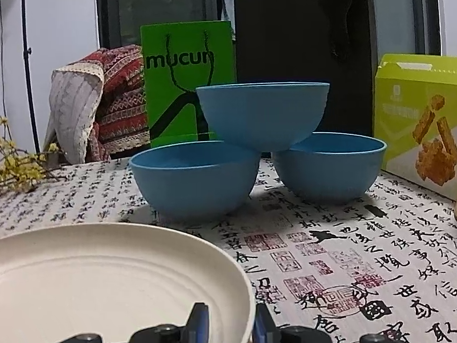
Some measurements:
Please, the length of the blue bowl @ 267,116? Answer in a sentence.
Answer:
My estimate is 126 millimeters.
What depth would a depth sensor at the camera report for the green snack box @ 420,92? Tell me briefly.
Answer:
Roughly 457 millimeters.
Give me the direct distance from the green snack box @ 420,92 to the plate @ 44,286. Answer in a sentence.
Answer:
It comes to 523 millimeters.
